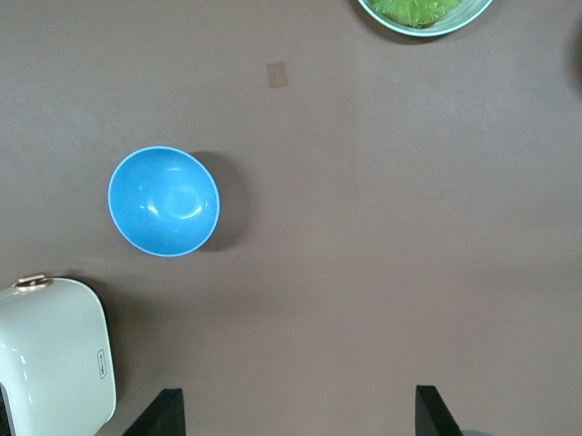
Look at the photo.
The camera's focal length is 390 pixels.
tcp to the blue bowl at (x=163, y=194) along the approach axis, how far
14.2 in.

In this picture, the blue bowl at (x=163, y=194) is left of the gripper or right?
Left.

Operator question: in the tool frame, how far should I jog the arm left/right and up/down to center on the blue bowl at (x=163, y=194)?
Left 8.1 in; up 3.9 in.

